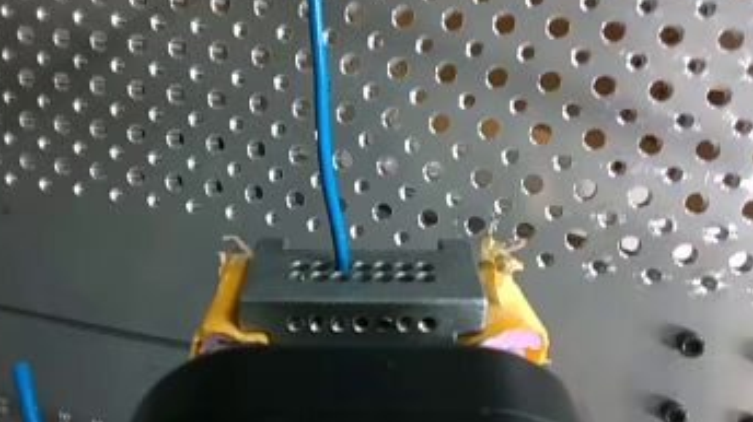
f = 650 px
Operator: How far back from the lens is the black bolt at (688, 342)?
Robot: approximately 257 mm
